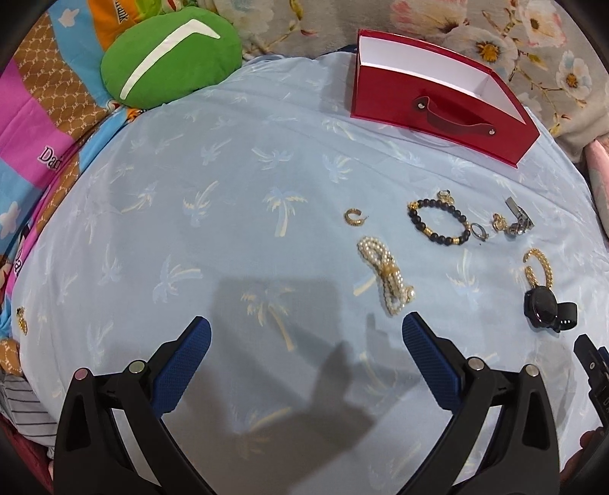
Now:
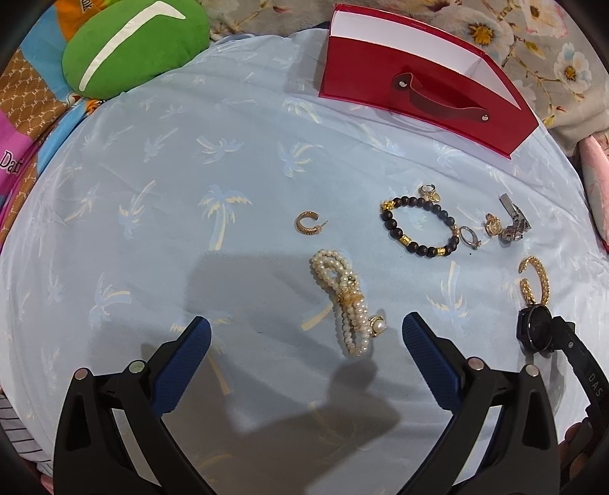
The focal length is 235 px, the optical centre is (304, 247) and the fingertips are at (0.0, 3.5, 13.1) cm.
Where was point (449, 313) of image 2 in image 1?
[465, 288]
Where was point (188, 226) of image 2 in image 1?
[254, 217]
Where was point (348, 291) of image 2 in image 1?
[388, 265]
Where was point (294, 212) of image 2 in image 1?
[342, 208]
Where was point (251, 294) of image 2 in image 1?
[311, 269]
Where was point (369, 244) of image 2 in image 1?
[400, 234]
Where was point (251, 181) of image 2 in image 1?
[304, 184]
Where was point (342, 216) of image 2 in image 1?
[378, 212]
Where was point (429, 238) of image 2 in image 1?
[446, 231]
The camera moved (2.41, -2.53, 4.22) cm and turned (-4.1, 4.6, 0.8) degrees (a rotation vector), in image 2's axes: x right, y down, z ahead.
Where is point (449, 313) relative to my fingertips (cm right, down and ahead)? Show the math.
In image 1: (465, 288)
Lens distortion: significant, but it mostly cancels in the depth
With the camera's turn undone = (465, 288) rotated by (4.1, -4.6, -0.8) degrees = (438, 267)
Disparity in y = 267 - 313 = -46 px
Pixels from centre = 267 - 247 = 20 px
Depth = (focal length · move down - pixels from centre · move ahead) / disparity = (235 · (-2.53) - 20 · 4.22) / (-46) = (-594.55 - 84.4) / (-46) = -678.95 / (-46) = 14.8 cm
Right of the camera ≈ 10.9 cm
Down from the camera ≈ 5.0 cm
From the fingertips = (right, down, depth) - fingertips = (10.9, 5.0, 14.8) - (0.0, 3.5, 13.1) = (10.9, 1.5, 1.7) cm
Would the fingertips close on that exact spot? no
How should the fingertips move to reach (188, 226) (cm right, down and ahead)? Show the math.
In image 1: (254, 217)
Lens distortion: too large to triangulate
Depth by eye ≈ 15.9 cm
Right of the camera ≈ -8.6 cm
Down from the camera ≈ -1.5 cm
From the fingertips = (right, down, depth) - fingertips = (-8.6, -1.5, 15.9) - (0.0, 3.5, 13.1) = (-8.6, -5.0, 2.8) cm
Would the fingertips close on that exact spot? no
